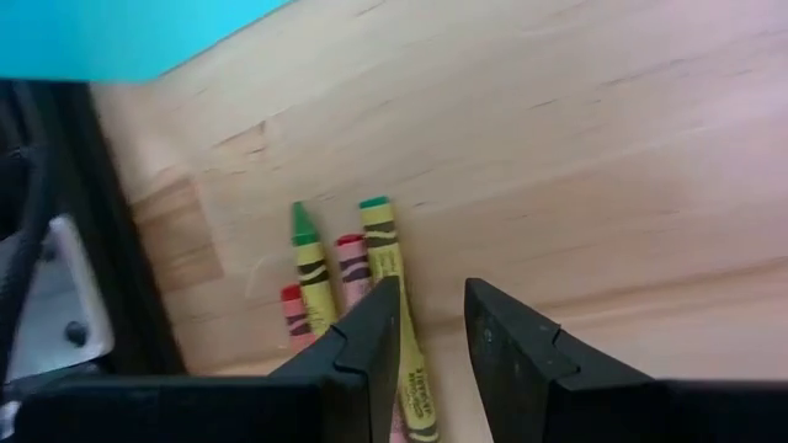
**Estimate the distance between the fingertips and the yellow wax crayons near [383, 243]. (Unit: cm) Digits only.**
2.0

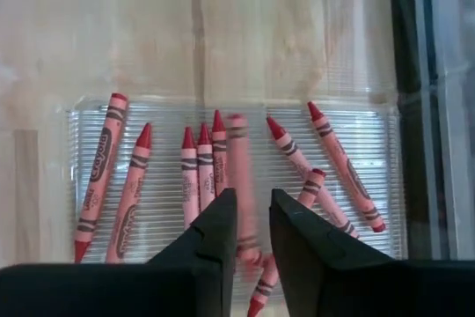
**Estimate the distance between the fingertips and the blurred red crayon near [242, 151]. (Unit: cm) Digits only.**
6.6

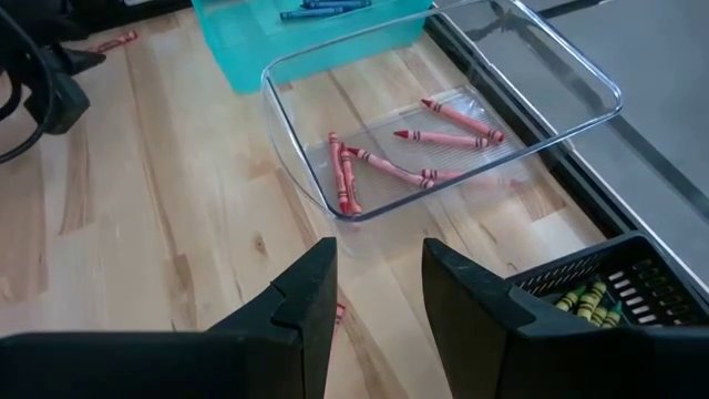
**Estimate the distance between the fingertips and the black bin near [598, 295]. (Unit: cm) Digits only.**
25.3

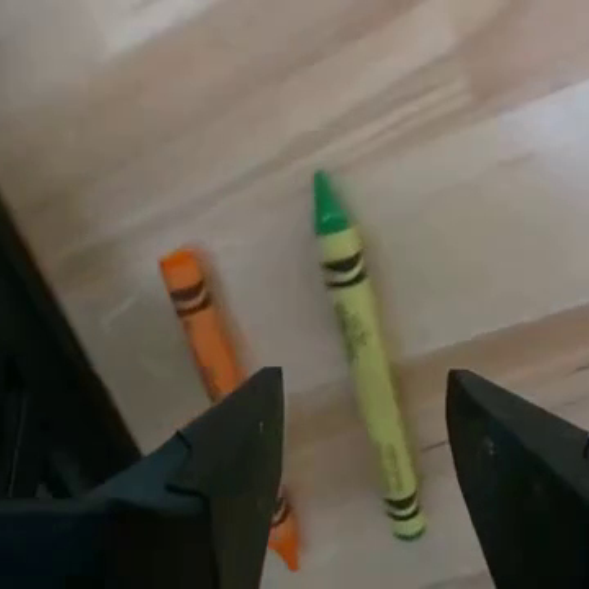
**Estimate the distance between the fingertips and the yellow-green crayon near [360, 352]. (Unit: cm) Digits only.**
1.3

